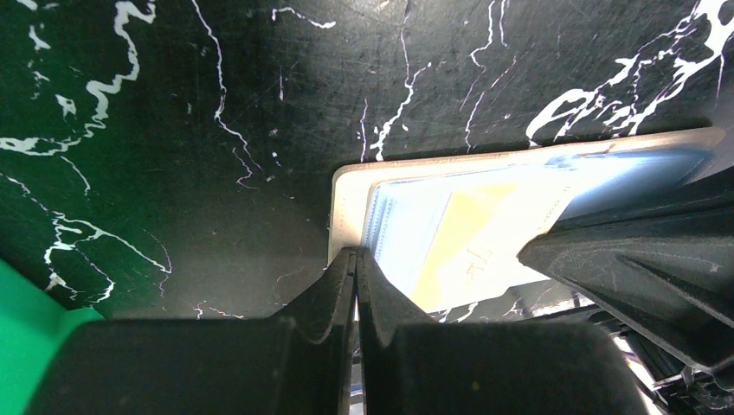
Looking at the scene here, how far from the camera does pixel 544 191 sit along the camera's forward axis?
14.1cm

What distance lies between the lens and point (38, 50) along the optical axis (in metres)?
0.068

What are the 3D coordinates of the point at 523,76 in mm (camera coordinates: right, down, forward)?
(45, -37, 103)

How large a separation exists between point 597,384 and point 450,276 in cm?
14.4

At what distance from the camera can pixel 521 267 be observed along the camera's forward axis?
0.182 meters

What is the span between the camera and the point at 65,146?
0.084 metres

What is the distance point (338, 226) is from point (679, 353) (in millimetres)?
144

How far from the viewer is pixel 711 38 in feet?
0.361

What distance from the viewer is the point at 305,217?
127mm

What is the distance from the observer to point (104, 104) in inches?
3.10

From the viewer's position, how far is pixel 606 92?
0.384ft

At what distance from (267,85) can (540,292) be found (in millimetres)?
241

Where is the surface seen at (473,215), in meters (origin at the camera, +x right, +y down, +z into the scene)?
(0.043, 0.002, 0.141)

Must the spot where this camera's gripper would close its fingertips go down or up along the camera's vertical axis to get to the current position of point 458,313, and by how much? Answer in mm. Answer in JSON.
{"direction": "down", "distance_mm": 50}

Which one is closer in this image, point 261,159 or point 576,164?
point 261,159

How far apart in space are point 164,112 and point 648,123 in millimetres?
159

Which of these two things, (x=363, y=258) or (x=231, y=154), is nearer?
(x=231, y=154)

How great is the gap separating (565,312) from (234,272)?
28.7 cm

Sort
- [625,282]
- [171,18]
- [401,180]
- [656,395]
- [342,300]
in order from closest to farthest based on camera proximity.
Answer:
[171,18]
[342,300]
[401,180]
[625,282]
[656,395]

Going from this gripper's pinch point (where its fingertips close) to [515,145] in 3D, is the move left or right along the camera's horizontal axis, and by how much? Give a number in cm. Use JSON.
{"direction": "right", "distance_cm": 5.5}

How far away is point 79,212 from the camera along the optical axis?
9.9 cm

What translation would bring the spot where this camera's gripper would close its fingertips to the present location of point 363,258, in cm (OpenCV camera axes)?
(0.3, -0.1, -1.9)

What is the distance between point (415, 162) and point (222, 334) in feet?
0.308

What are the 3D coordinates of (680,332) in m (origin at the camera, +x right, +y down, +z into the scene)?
(0.130, 0.049, 0.149)

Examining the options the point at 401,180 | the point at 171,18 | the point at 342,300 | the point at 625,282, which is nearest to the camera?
the point at 171,18

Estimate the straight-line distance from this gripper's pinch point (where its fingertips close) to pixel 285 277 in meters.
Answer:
0.031
